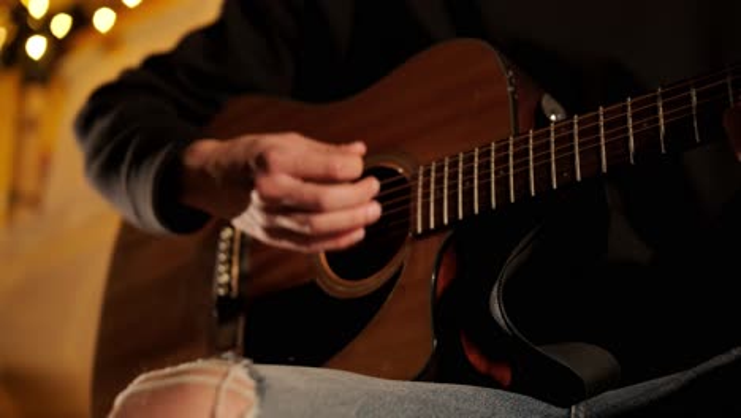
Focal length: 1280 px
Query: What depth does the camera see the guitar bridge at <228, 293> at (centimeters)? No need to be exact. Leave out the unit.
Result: 118
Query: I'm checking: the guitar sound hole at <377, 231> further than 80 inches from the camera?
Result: no
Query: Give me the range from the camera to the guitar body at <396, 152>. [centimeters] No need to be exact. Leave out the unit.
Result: 111
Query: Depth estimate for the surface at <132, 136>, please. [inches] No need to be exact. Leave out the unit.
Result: 50
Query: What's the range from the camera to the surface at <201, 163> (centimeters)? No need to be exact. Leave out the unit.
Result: 118
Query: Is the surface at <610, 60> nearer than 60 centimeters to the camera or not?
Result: no
